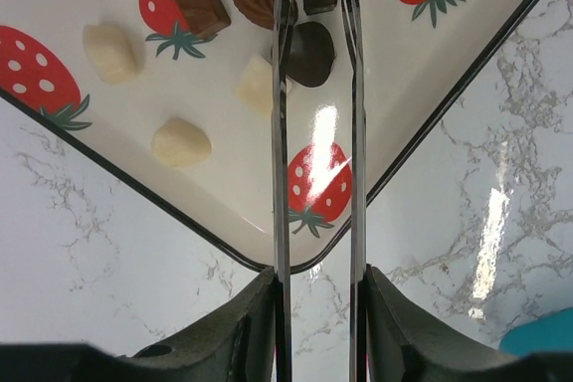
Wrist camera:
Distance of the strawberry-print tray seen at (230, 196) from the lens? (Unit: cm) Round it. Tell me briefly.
The z-distance from the camera to the strawberry-print tray seen at (230, 196) is 26cm.
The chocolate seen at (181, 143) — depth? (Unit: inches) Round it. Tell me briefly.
The chocolate seen at (181, 143) appears at a camera distance of 10in.
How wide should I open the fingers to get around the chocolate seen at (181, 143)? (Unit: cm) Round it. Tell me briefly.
The chocolate seen at (181, 143) is approximately 3cm in width.
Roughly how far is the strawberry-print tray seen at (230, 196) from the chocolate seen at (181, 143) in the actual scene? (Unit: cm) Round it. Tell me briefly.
Straight-line distance, the strawberry-print tray seen at (230, 196) to the chocolate seen at (181, 143): 4cm.
